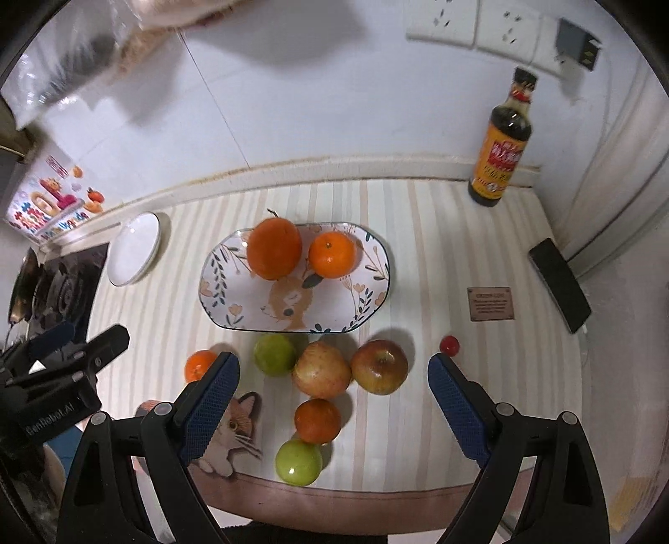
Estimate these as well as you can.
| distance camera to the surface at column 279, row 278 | 33.4 cm |
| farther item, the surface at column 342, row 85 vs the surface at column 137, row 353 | The surface at column 137, row 353 |
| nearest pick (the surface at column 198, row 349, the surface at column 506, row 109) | The surface at column 506, row 109 |
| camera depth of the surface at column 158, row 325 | 37.5 cm |
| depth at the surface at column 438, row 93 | 25.8 cm |
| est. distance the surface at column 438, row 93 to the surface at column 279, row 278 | 33.8 cm |
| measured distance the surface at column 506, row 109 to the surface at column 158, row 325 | 62.7 cm |
